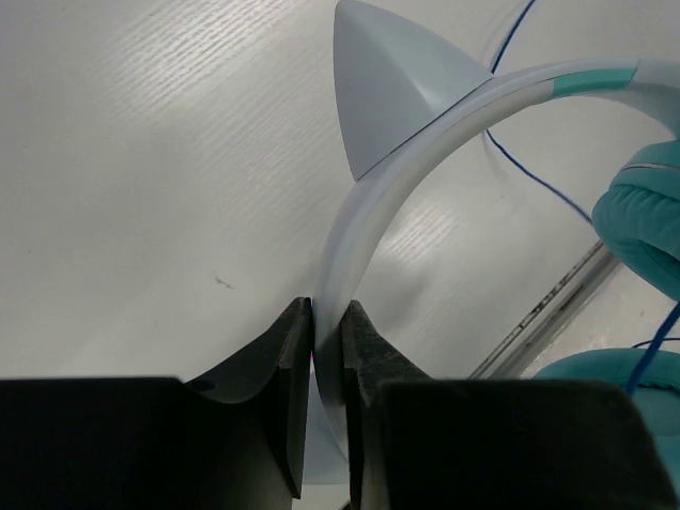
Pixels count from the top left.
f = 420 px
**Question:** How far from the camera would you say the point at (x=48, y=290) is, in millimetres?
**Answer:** 235 millimetres

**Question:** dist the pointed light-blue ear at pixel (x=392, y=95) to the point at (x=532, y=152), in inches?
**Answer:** 9.7 inches

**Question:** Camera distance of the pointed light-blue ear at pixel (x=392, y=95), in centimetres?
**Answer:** 11.7 centimetres

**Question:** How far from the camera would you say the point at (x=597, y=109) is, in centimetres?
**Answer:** 33.3 centimetres

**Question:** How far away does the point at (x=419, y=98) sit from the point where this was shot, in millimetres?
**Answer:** 114 millimetres

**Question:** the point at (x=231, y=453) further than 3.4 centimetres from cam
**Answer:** yes

